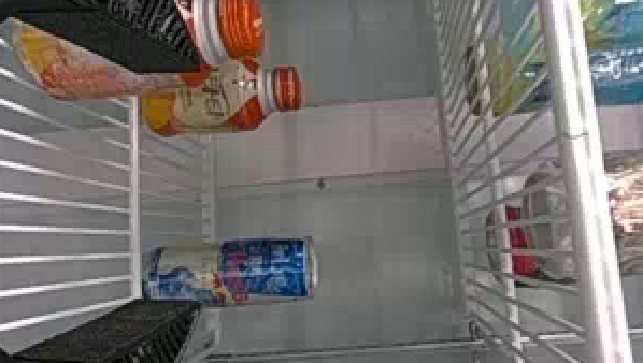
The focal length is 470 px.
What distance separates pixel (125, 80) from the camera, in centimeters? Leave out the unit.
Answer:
27.6
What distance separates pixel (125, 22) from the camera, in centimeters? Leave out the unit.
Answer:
14.9
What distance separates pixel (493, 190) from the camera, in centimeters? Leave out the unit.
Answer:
33.7
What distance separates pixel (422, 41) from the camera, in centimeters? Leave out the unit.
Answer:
55.0
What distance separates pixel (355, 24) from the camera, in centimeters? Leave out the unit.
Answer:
56.6
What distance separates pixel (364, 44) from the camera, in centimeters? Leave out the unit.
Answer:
56.1
